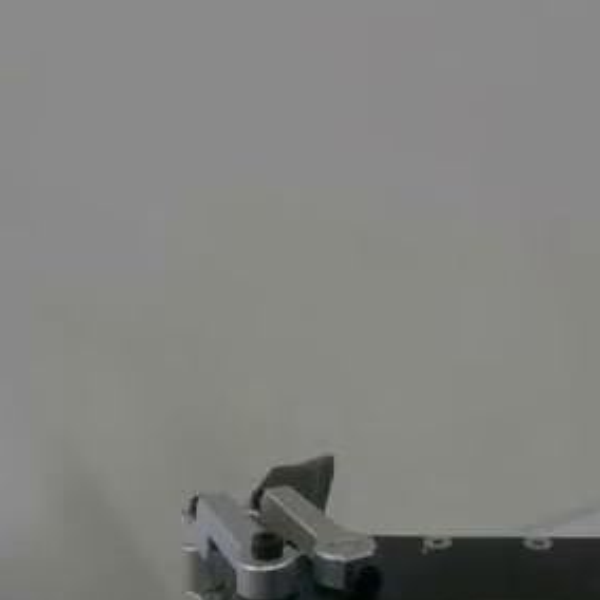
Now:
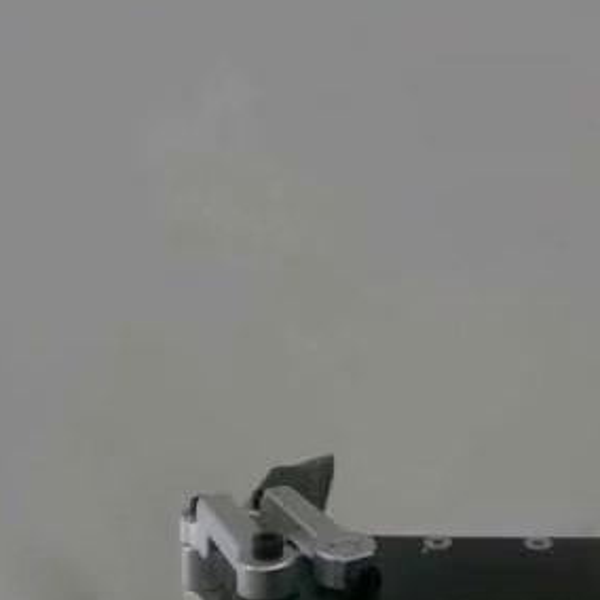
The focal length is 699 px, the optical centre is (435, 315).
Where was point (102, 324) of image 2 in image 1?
[164, 238]
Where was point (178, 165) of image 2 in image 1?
[262, 97]
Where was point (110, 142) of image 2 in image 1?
[199, 62]
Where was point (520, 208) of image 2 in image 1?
[587, 197]
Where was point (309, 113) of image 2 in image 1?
[398, 67]
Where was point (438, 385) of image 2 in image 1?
[475, 353]
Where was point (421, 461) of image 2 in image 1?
[446, 421]
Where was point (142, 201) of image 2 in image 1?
[221, 126]
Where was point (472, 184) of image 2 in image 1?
[544, 166]
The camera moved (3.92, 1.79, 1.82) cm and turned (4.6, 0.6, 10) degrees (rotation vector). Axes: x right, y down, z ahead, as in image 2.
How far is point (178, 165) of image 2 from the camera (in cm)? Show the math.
Same point in image 1: (262, 97)
Lens distortion: small
Without the rotation = (262, 97) rotated by (-4.6, -0.6, -10) degrees = (228, 189)
Parallax in x = 228 - 178 = 50 px
Pixels from centre = 228 - 435 = -207 px
Depth = (focal length × move right - pixels from centre × move ahead) / parallax = (699 × 3.92 - (-207) × 1.82) / 50 = (2740.08 - (-376.74)) / 50 = 3116.82 / 50 = 62.3 cm
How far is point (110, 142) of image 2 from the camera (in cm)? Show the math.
Same point in image 1: (199, 62)
Lens distortion: small
Without the rotation = (199, 62) rotated by (-4.6, -0.6, -10) degrees = (162, 167)
Parallax in x = 162 - 110 = 52 px
Pixels from centre = 162 - 435 = -273 px
Depth = (focal length × move right - pixels from centre × move ahead) / parallax = (699 × 3.92 - (-273) × 1.82) / 52 = (2740.08 - (-496.86)) / 52 = 3236.94 / 52 = 62.2 cm
